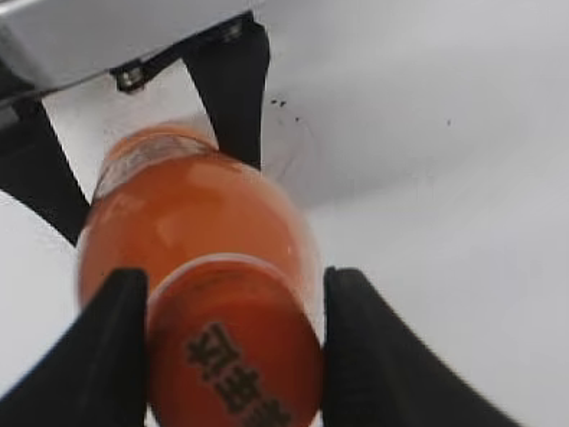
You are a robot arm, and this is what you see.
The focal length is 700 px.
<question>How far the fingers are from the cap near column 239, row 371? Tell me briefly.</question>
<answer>1.4cm away.</answer>
